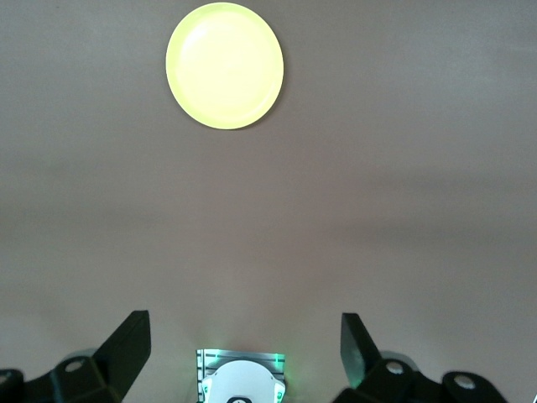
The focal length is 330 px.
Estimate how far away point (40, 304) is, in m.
0.684
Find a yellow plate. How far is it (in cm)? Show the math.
Position in the image: (224, 59)
Edge pixels: (166, 65), (283, 65)
Size in pixels = 283 - 166 = 117 px
Physical size ≈ 18.4 cm
Distance from the camera = focal length * physical size / size in pixels = 330 * 18.4 / 117 = 51.9 cm
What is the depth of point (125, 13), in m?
0.498
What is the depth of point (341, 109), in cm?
53.5
